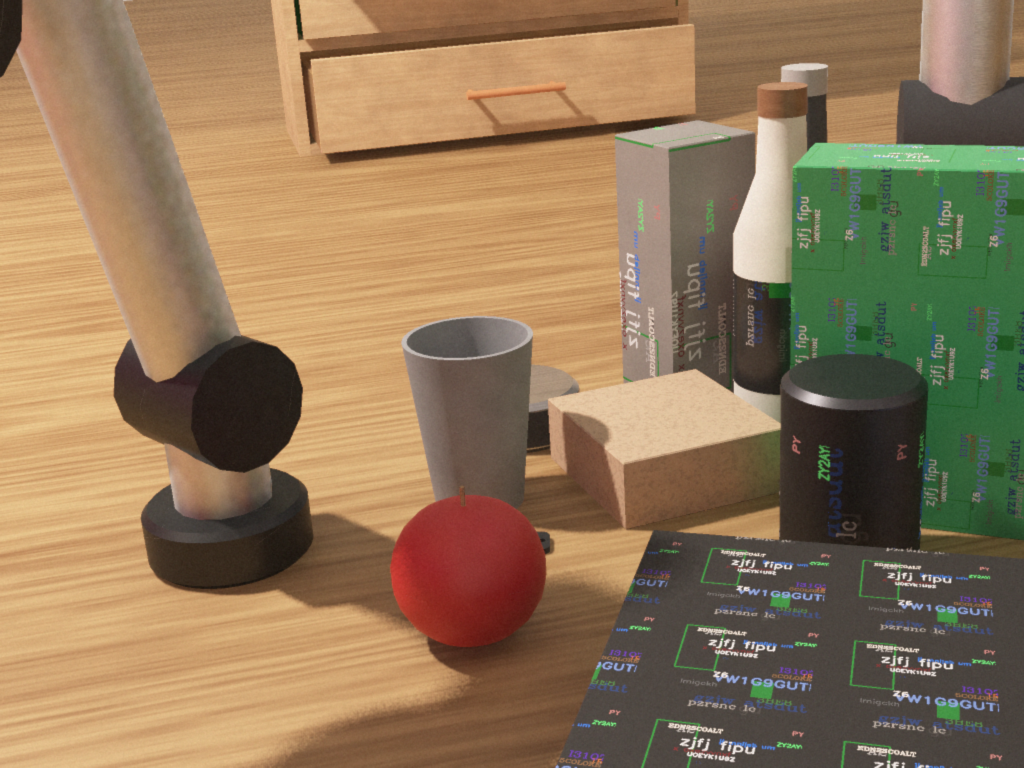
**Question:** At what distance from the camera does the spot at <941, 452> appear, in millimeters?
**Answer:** 747

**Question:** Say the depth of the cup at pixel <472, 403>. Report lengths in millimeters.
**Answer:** 777

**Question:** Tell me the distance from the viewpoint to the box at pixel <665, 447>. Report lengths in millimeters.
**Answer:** 790

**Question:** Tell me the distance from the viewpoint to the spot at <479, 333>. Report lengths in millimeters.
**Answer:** 836

